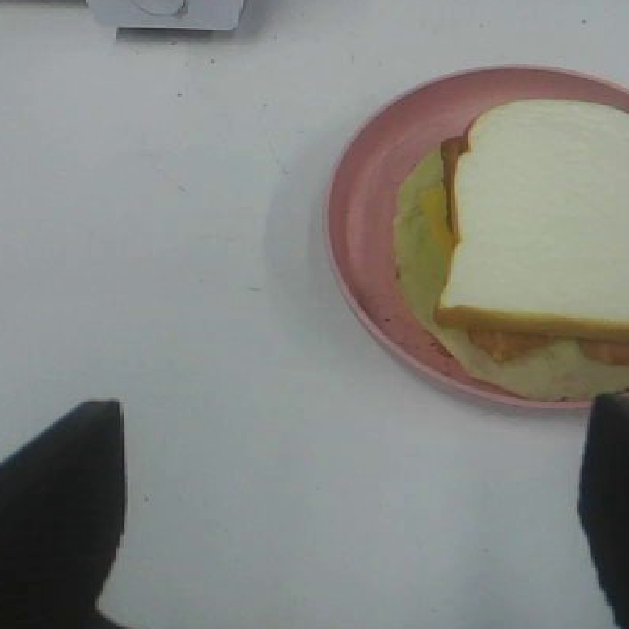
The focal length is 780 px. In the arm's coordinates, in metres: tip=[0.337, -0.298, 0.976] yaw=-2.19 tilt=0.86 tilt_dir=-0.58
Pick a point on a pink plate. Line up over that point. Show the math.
Pink plate: at (368, 194)
Going straight down, the gripper lands at: (365, 596)
Offset right in the image ≈ 0.005 m
Offset up in the image ≈ 0.206 m
Image right, in the arm's axes = (cos(yaw), sin(yaw)) = (cos(-2.19), sin(-2.19)) = (-0.580, -0.814)
Image up, in the arm's axes = (-sin(yaw), cos(yaw)) = (0.814, -0.580)
Move = offset right × image right + offset up × image up = 0.005 × (-0.580, -0.814) + 0.206 × (0.814, -0.580) = (0.165, -0.124) m
Goal = tip + move = (0.337, -0.298) + (0.165, -0.124) = (0.502, -0.422) m
Distance to move = √(0.165² + (-0.124)²) = 0.206 m
Lined up to begin with (within 0.02 m)? 0.206 ≥ 0.02, so no
